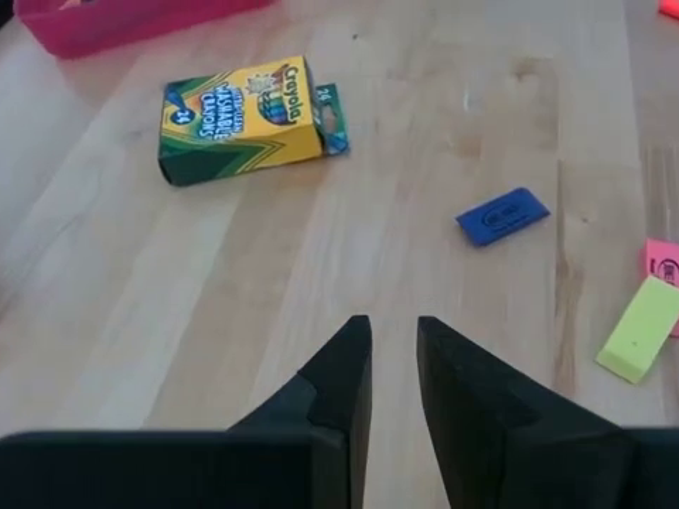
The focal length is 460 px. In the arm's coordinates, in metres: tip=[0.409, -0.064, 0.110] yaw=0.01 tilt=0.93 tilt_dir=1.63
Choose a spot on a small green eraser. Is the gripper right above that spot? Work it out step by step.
Small green eraser: at (627, 355)
Spot straight below the gripper: (393, 438)
Offset right in the picture ≈ 0.105 m
Offset up in the picture ≈ 0.031 m
Picture right, in the arm's axes = (cos(yaw), sin(yaw)) = (cos(0.01), sin(0.01)) = (1.000, 0.010)
Picture up, in the arm's axes = (-sin(yaw), cos(yaw)) = (-0.010, 1.000)
Move = offset right × picture right + offset up × picture up = 0.105 × (1.000, 0.010) + 0.031 × (-0.010, 1.000) = (0.105, 0.032) m
New position = tip + move = (0.409, -0.064) + (0.105, 0.032) = (0.514, -0.032) m
Distance to move = √(0.105² + 0.032²) = 0.110 m
Lined up (within 0.02 m)? 0.110 ≥ 0.02, so no
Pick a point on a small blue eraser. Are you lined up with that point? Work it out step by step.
Small blue eraser: at (495, 219)
Spot straight below the gripper: (393, 438)
Offset right in the picture ≈ 0.060 m
Offset up in the picture ≈ 0.110 m
Picture right, in the arm's axes = (cos(yaw), sin(yaw)) = (cos(0.01), sin(0.01)) = (1.000, 0.010)
Picture up, in the arm's axes = (-sin(yaw), cos(yaw)) = (-0.010, 1.000)
Move = offset right × picture right + offset up × picture up = 0.060 × (1.000, 0.010) + 0.110 × (-0.010, 1.000) = (0.059, 0.111) m
New position = tip + move = (0.409, -0.064) + (0.059, 0.111) = (0.468, 0.047) m
Distance to move = √(0.059² + 0.111²) = 0.126 m
Lined up (within 0.02 m)? 0.126 ≥ 0.02, so no
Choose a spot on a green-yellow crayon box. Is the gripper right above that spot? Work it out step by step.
Green-yellow crayon box: at (251, 119)
Spot straight below the gripper: (393, 438)
Offset right in the picture ≈ -0.080 m
Offset up in the picture ≈ 0.182 m
Picture right, in the arm's axes = (cos(yaw), sin(yaw)) = (cos(0.01), sin(0.01)) = (1.000, 0.010)
Picture up, in the arm's axes = (-sin(yaw), cos(yaw)) = (-0.010, 1.000)
Move = offset right × picture right + offset up × picture up = -0.080 × (1.000, 0.010) + 0.182 × (-0.010, 1.000) = (-0.082, 0.181) m
New position = tip + move = (0.409, -0.064) + (-0.082, 0.181) = (0.327, 0.117) m
Distance to move = √((-0.082)² + 0.181²) = 0.199 m
Lined up (within 0.02 m)? 0.199 ≥ 0.02, so no
